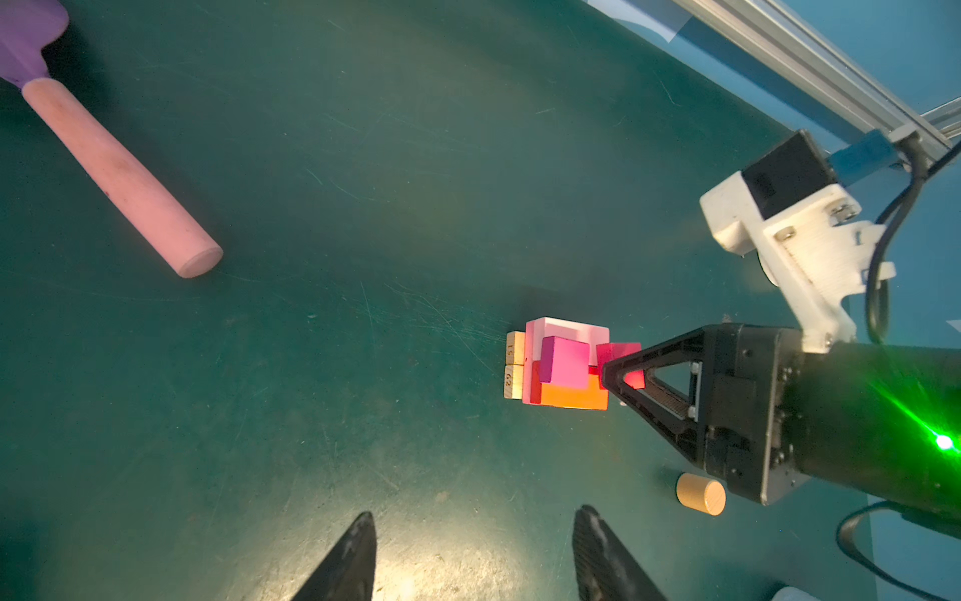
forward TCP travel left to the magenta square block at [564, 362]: 0.131 meters
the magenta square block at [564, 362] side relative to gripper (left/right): right
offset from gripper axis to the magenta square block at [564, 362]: 0.063 meters to the right, then 0.035 meters down
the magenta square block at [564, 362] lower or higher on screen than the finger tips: higher
